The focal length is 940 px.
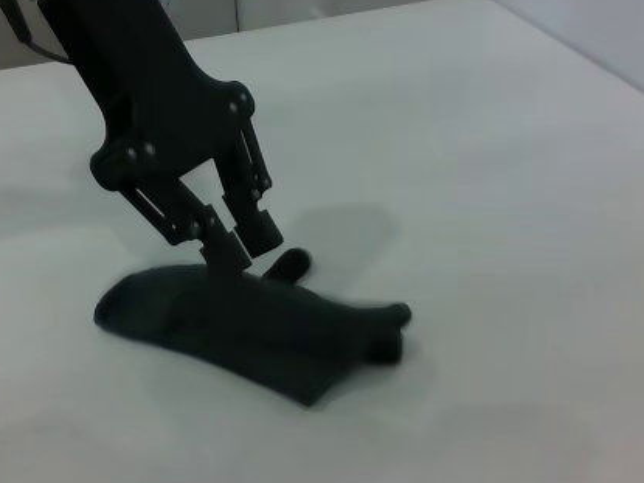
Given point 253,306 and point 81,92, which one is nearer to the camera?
point 253,306

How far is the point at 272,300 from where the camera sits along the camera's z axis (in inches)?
17.79

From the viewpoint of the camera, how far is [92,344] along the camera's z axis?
0.459m

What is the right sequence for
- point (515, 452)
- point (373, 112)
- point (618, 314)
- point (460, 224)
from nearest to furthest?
1. point (515, 452)
2. point (618, 314)
3. point (460, 224)
4. point (373, 112)

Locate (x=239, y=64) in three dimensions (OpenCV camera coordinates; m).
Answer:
(-0.064, -0.138, 0.735)

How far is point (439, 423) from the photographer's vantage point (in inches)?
16.36

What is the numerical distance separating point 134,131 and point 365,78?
343 mm

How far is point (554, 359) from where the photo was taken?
1.481 feet

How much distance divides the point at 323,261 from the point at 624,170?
20.9cm

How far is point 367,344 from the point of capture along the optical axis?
0.442 m

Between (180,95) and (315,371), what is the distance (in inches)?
5.52

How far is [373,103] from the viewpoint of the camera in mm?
679

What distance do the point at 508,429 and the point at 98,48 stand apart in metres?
0.238

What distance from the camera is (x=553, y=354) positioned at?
45.4 centimetres

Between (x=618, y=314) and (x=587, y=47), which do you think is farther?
(x=587, y=47)

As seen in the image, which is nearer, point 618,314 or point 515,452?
point 515,452

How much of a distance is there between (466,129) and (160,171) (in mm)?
297

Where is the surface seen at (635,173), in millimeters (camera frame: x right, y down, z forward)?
(191, -41, 593)

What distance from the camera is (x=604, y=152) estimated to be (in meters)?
0.614

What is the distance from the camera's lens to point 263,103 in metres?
0.681

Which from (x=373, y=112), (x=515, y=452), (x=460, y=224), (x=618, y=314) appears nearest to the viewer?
(x=515, y=452)

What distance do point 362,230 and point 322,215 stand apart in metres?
0.028

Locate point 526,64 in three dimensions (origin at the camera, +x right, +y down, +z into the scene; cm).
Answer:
(15.3, -13.3, 72.7)
